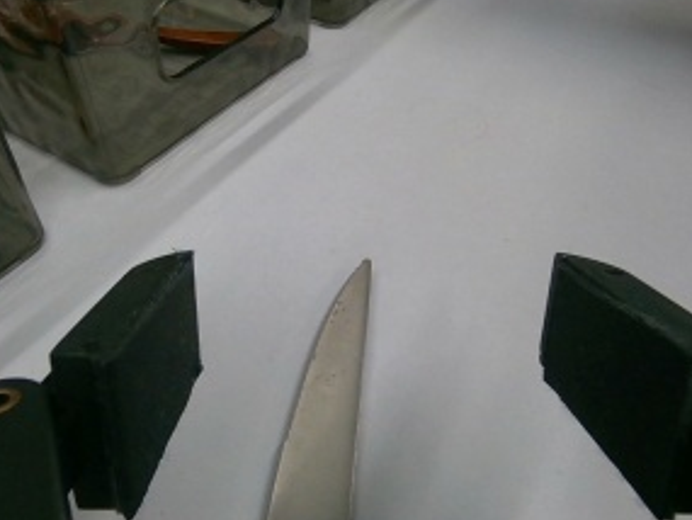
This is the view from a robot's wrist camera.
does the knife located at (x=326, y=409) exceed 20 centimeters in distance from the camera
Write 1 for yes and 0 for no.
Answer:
0
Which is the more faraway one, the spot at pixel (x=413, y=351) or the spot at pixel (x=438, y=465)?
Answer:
My answer is the spot at pixel (x=413, y=351).
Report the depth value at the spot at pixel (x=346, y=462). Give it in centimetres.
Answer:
About 14.5 centimeters.
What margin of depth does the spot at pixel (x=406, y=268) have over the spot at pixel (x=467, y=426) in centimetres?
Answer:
The spot at pixel (x=406, y=268) sits 3.9 centimeters further back.
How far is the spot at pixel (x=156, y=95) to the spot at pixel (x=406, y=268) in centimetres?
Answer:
Looks like 12.0 centimeters.
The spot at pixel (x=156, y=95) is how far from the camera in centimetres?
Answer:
It's 20.6 centimeters away.
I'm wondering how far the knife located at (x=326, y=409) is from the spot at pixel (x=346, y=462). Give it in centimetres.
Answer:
Somewhere around 1.6 centimeters.
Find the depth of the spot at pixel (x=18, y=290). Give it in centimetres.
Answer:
Around 17.5 centimeters.
